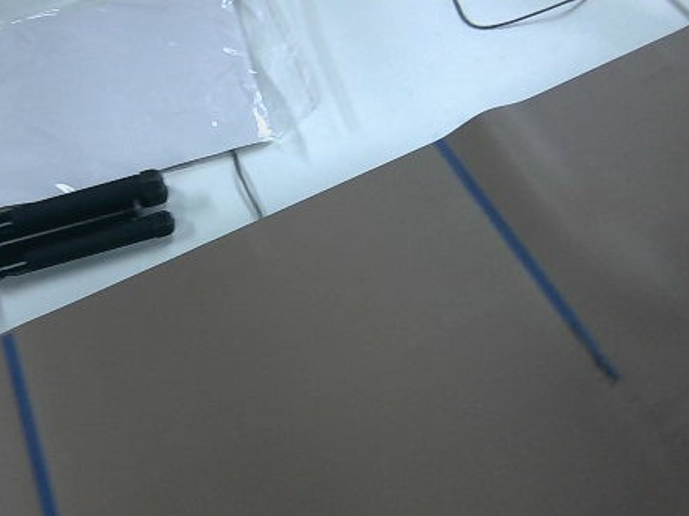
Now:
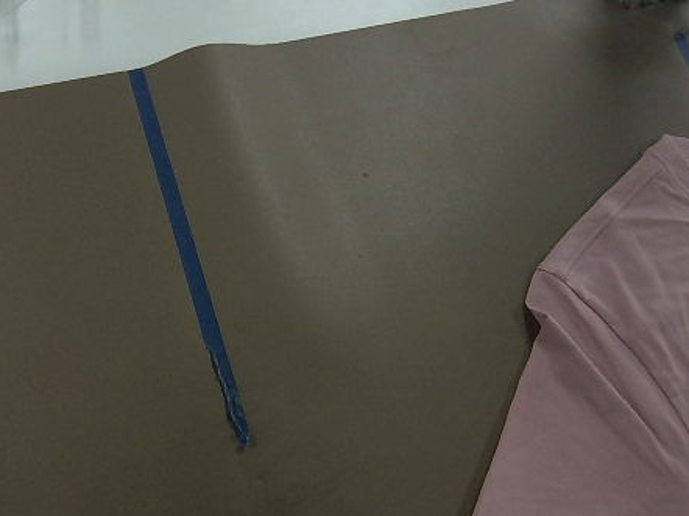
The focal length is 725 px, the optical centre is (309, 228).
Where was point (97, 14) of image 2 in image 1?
[351, 107]
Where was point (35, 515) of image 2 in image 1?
[496, 446]
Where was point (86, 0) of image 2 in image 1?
[339, 99]
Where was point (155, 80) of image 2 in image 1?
[455, 146]
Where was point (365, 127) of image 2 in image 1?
[614, 146]
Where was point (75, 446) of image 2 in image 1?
[504, 399]
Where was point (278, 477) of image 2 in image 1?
[647, 395]
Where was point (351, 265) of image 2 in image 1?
[642, 245]
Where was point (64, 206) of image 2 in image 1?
[429, 246]
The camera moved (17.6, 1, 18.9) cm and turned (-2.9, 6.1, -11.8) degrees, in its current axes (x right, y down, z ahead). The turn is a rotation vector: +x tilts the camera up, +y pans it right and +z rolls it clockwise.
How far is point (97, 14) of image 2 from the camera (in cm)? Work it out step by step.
In image 1: (351, 107)
Lens distortion: small
Without the rotation = (351, 107) rotated by (2.9, -6.1, 11.8) degrees = (302, 73)
Shift in x = 302 − 97 = 205 px
Pixels from centre = 302 − 309 = -7 px
Depth = (focal length × move right − pixels from centre × move ahead) ÷ shift = (725 × 17.6 − (-7) × 18.9) ÷ 205 = (12760 − (-132.3)) ÷ 205 = 12892.3 ÷ 205 = 62.9 cm
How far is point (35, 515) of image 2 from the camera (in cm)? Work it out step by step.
In image 1: (496, 446)
Lens distortion: small
Without the rotation = (496, 446) rotated by (2.9, -6.1, 11.8) degrees = (371, 428)
Shift in x = 371 − 35 = 336 px
Pixels from centre = 371 − 309 = 62 px
Depth = (focal length × move right − pixels from centre × move ahead) ÷ shift = (725 × 17.6 − 62 × 18.9) ÷ 336 = (12760 − 1171.8) ÷ 336 = 11588.2 ÷ 336 = 34.5 cm
